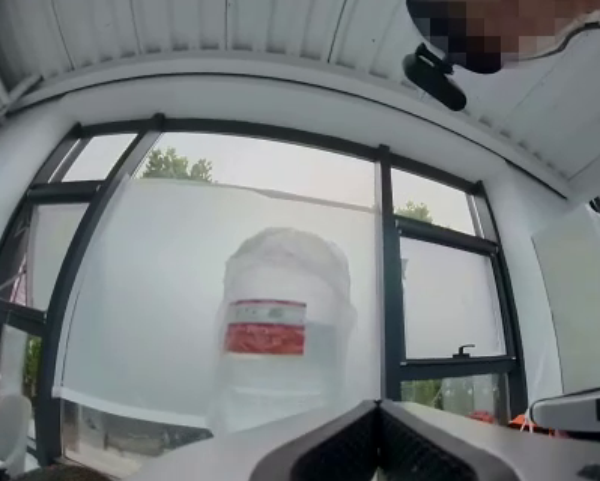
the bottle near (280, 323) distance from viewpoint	0.38 metres
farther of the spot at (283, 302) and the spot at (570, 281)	the spot at (570, 281)
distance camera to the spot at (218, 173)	1.45 metres
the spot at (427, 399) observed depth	0.83 metres
